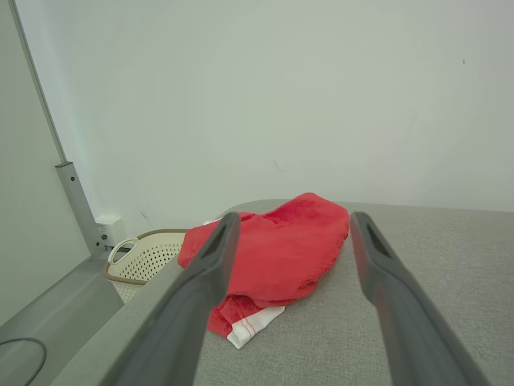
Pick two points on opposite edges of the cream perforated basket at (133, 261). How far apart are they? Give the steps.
Actual size ≈ 20.4 cm
Edges: (112, 282), (168, 229)
Size in pixels = √((168 - 112)² + (282 - 229)²) = 77 px
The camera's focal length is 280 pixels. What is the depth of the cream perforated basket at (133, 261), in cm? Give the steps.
Distance = focal length × actual size / size in pixels = 280 × 20.4 / 77 = 74.2 cm
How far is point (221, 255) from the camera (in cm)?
8.6
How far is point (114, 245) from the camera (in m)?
0.868
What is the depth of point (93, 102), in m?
0.745
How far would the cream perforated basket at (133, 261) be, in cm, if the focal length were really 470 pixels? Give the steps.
Distance = focal length × actual size / size in pixels = 470 × 20.4 / 77 = 124.5 cm
